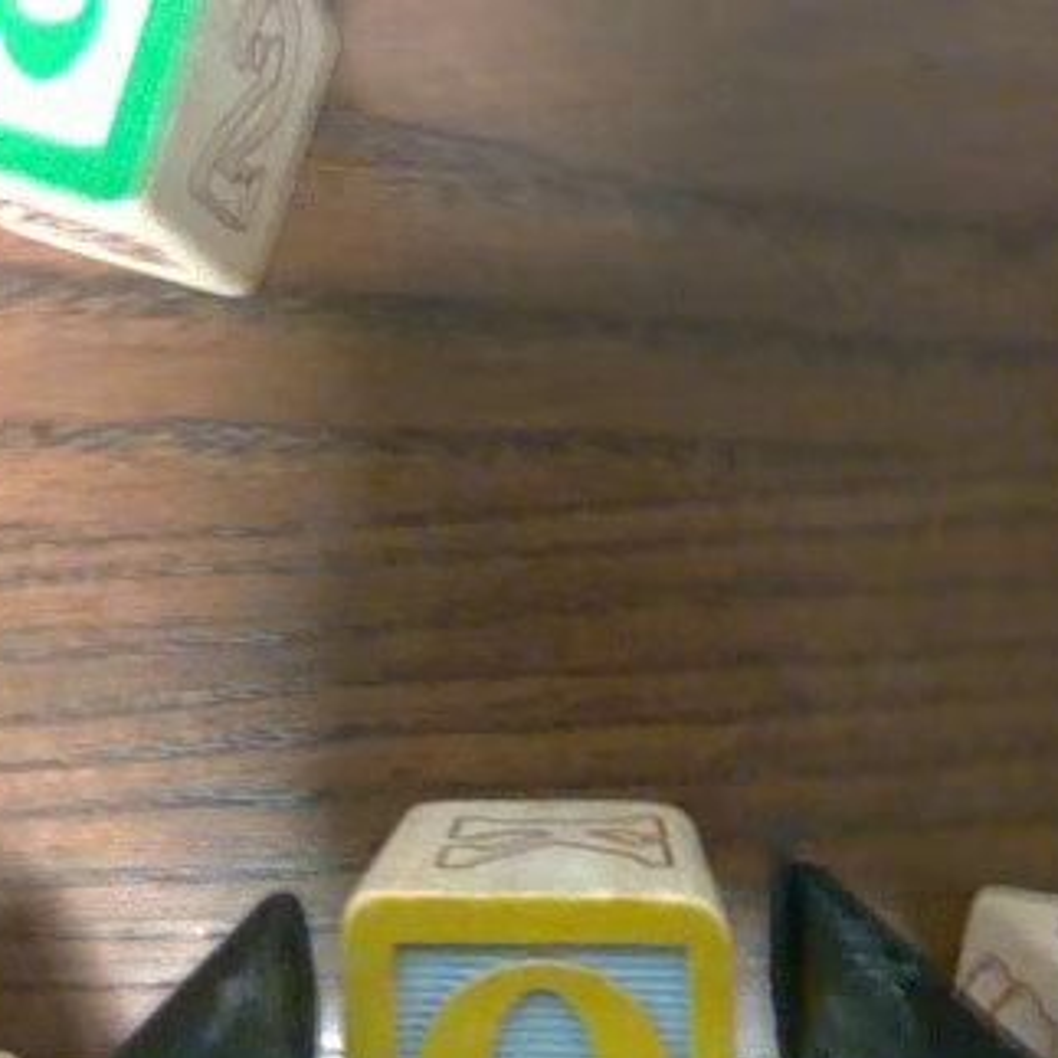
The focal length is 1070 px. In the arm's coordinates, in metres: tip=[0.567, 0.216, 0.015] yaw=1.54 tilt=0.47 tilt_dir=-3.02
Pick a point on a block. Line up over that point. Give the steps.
Block: pixel (538, 931)
Where the gripper would land: (514, 974)
Error right in the picture ≈ 0.003 m
Error up in the picture ≈ 0.008 m
Picture right, in the arm's axes = (cos(yaw), sin(yaw)) = (cos(1.54), sin(1.54)) = (0.031, 1.000)
Picture up, in the arm's axes = (-sin(yaw), cos(yaw)) = (-1.000, 0.031)
Move = error right · picture right + error up · picture up = 0.003 · (0.031, 1.000) + 0.008 · (-1.000, 0.031) = (-0.008, 0.003) m
Goal = tip + move = (0.567, 0.216) + (-0.008, 0.003) = (0.559, 0.219) m
Distance to move = √((-0.008)² + 0.003²) = 0.009 m
Lined up before the move (within 0.02 m)? 0.009 < 0.02, so yes
